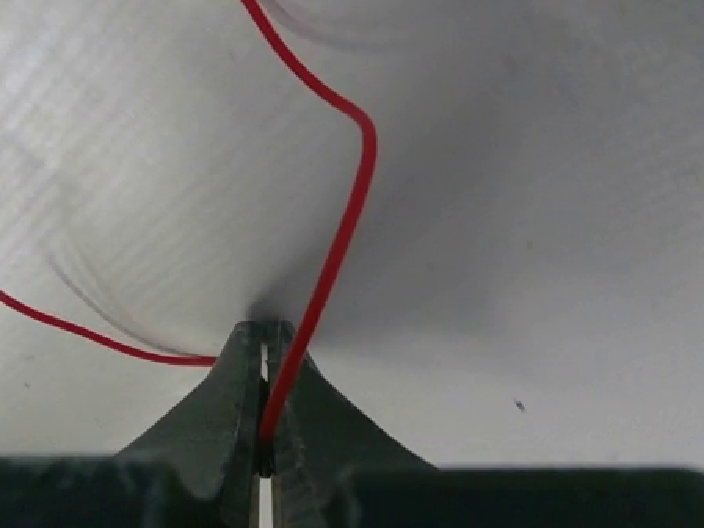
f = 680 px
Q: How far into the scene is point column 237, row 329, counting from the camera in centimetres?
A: It's roughly 13.5 cm from the lens.
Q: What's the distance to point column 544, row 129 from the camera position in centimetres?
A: Roughly 11.0 cm from the viewpoint.
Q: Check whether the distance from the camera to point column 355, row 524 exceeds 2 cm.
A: yep
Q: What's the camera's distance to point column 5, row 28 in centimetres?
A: 10.4 cm or so.
